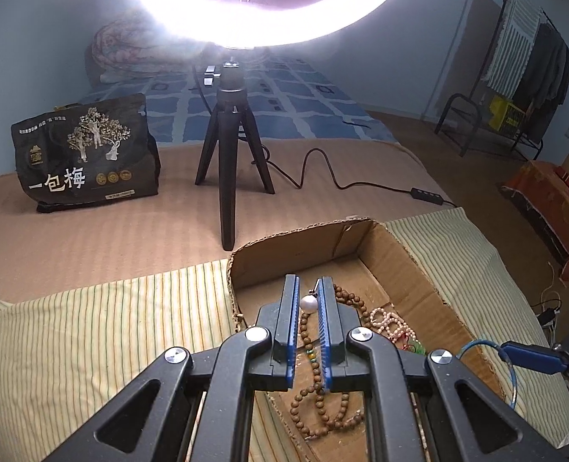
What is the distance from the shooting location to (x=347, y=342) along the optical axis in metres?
0.078

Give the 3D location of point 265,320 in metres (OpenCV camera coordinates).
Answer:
(-0.008, 0.033, 0.093)

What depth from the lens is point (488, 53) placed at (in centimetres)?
97.2

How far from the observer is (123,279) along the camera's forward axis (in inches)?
9.71

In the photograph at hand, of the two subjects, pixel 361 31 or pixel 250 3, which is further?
pixel 361 31

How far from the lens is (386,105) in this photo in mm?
1639

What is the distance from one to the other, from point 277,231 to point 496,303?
338 millimetres

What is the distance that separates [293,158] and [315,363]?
13.30 inches

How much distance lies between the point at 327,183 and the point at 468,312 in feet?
0.944

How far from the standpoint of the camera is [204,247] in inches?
11.68

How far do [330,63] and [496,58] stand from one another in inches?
45.45

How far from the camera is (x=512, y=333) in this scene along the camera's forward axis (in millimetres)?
243

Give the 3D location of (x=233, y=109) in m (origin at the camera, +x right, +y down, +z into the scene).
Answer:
(-0.053, -0.121, 0.240)

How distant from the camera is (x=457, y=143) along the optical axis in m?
1.531

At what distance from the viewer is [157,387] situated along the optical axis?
59 mm

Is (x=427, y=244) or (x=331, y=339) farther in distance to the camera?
(x=427, y=244)

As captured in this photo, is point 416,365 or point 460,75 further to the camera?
point 460,75
